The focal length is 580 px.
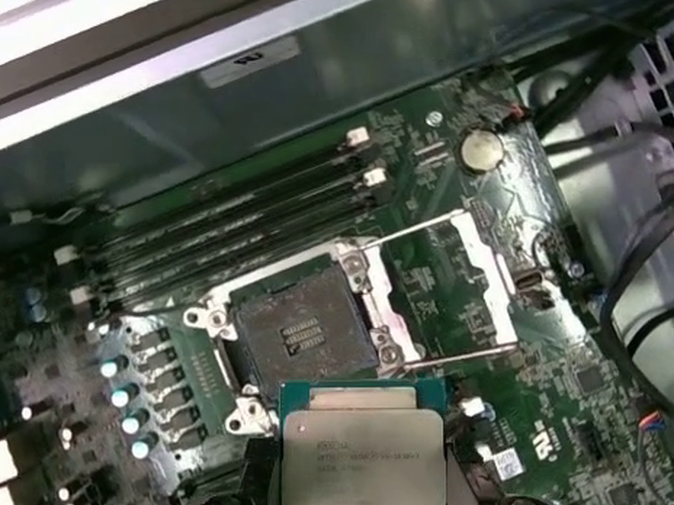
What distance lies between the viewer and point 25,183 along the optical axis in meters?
0.205

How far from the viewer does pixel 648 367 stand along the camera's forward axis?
29.5 centimetres

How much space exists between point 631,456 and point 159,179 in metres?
0.260

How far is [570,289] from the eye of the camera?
0.282 metres

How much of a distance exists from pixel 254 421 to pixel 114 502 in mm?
80

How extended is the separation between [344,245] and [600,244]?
0.436 ft

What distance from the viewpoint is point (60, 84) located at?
133mm

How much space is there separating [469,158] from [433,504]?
6.75 inches

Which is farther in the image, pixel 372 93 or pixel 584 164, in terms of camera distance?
pixel 584 164

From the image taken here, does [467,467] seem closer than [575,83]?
Yes

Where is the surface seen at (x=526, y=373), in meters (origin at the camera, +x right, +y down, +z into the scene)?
(0.092, 0.059, 0.282)

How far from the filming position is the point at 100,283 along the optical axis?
27.6 centimetres

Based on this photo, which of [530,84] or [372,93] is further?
[530,84]

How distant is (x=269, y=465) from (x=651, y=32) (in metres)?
0.258

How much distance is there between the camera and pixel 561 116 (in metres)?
0.292

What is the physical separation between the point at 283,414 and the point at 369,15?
11.7cm

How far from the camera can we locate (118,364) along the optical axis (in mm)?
278

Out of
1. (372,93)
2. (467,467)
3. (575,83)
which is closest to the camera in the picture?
(467,467)

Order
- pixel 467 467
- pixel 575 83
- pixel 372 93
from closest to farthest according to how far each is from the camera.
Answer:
pixel 467 467 < pixel 372 93 < pixel 575 83

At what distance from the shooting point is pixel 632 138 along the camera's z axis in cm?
29.6

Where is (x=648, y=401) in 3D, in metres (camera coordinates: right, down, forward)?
(0.147, 0.070, 0.274)

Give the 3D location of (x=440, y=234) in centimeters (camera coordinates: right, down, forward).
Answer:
(5.1, -0.9, 28.2)

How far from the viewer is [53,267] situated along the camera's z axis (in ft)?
0.925
